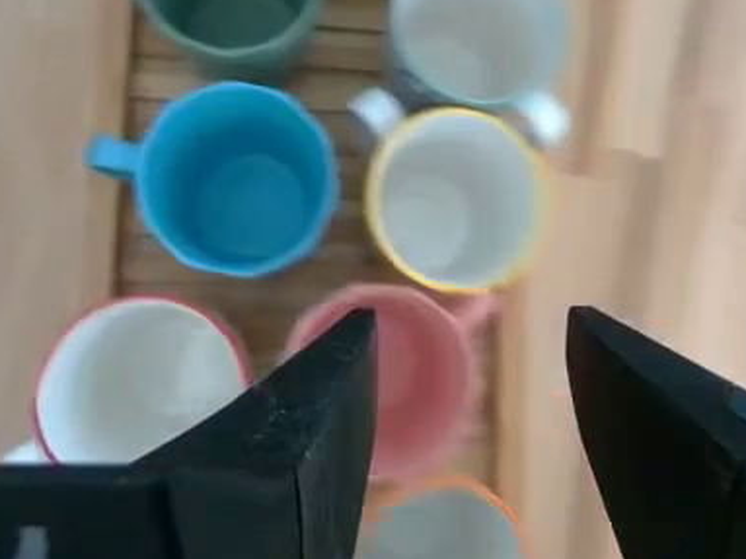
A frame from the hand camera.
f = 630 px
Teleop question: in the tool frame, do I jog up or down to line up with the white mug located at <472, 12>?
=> Up.
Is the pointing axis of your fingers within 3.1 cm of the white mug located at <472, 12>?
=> Nope.
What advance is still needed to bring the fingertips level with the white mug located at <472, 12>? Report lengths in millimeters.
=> 259 mm.
